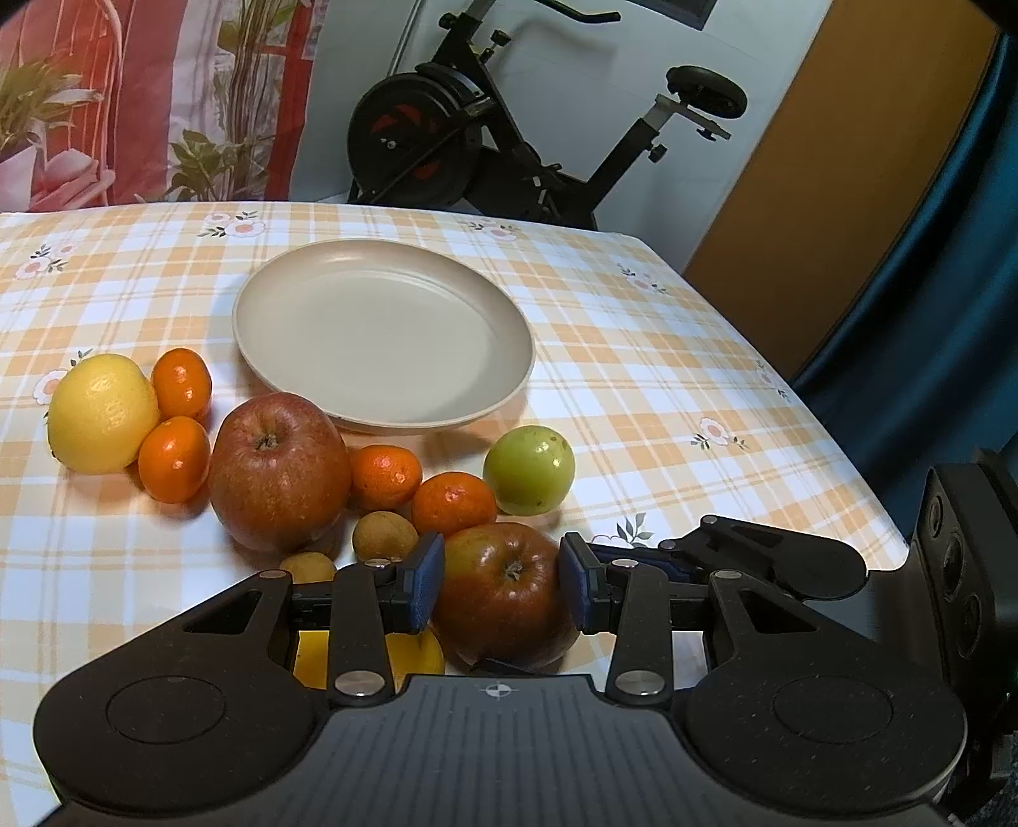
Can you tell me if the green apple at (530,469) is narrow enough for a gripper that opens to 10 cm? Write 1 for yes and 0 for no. 1
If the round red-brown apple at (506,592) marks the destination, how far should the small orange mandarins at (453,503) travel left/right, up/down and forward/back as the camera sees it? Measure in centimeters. Right 2.2 cm, down 2.0 cm, back 5.9 cm.
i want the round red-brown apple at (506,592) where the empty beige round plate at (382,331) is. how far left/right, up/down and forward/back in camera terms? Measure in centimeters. Left 8.1 cm, up 11.8 cm, forward 16.5 cm.
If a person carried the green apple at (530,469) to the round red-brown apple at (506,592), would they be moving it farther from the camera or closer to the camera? Closer.
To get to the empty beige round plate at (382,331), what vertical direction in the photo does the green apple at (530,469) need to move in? Up.
